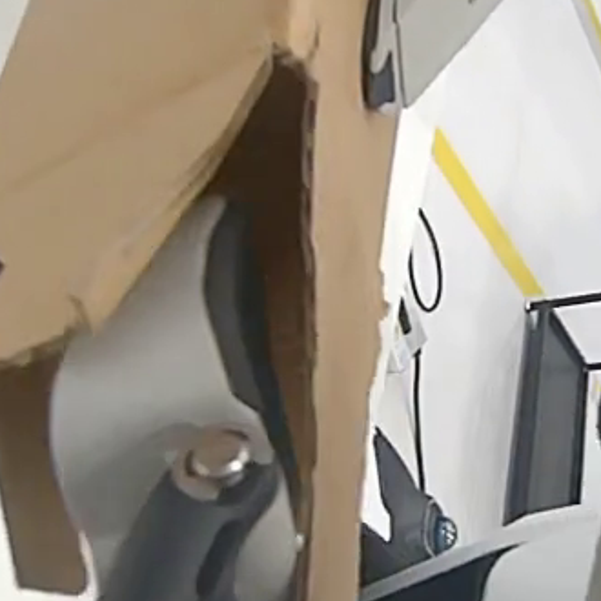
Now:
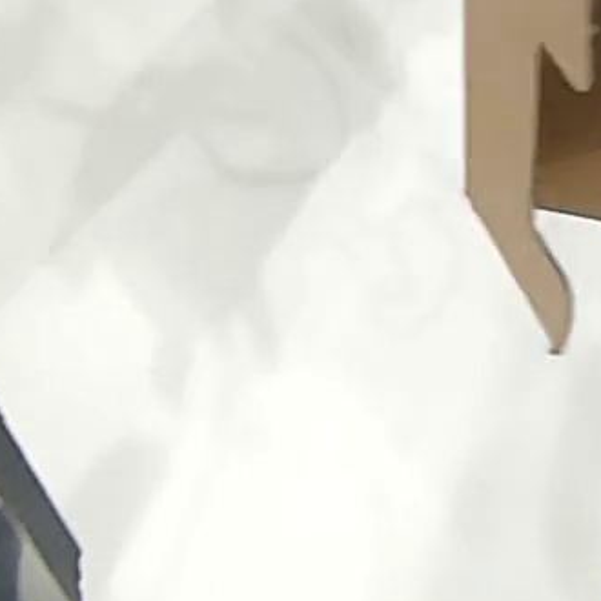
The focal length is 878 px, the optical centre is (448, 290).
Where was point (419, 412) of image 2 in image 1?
hidden
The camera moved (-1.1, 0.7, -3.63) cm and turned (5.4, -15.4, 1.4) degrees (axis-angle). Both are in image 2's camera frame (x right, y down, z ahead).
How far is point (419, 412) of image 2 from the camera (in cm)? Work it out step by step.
In image 1: hidden, so can't triangulate
Depth ≈ 37.8 cm
